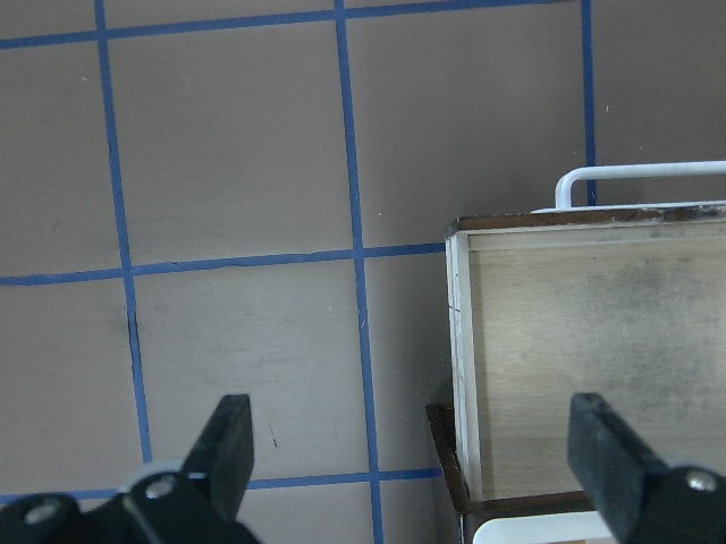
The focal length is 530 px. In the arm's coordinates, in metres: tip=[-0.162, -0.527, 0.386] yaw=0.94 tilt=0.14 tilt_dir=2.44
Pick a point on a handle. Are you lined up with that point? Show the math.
Handle: pixel (709, 167)
Spot straight below the gripper: (388, 282)
Gap right in the picture ≈ 0.232 m
Gap up in the picture ≈ 0.096 m
Picture right, in the arm's axes = (cos(yaw), sin(yaw)) = (cos(0.94), sin(0.94)) = (0.590, 0.808)
Picture up, in the arm's axes = (-sin(yaw), cos(yaw)) = (-0.808, 0.590)
Move = gap right × picture right + gap up × picture up = 0.232 × (0.590, 0.808) + 0.096 × (-0.808, 0.590) = (0.059, 0.244) m
New position = tip + move = (-0.162, -0.527) + (0.059, 0.244) = (-0.103, -0.283) m
Length of the move = √(0.059² + 0.244²) = 0.251 m
Lined up (within 0.02 m)? 0.251 ≥ 0.02, so no
